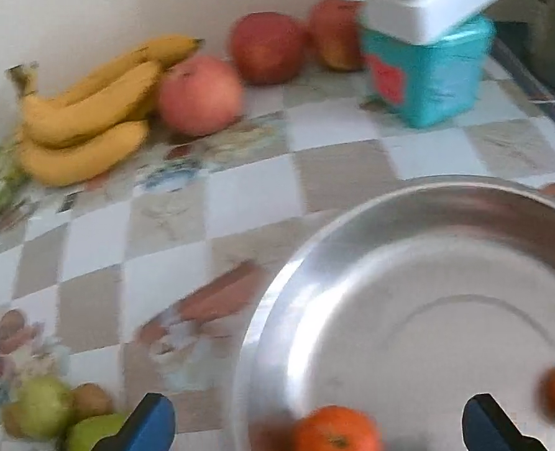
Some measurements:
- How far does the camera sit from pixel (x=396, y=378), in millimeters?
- 173 millimeters
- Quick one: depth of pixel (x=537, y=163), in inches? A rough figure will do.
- 9 inches
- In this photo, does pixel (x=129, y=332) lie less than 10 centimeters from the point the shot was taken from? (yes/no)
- No
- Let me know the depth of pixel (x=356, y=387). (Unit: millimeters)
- 175 millimeters
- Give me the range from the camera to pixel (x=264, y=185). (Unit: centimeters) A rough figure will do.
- 27 centimeters
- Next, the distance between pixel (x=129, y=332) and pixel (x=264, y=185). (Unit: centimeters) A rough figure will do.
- 14 centimeters
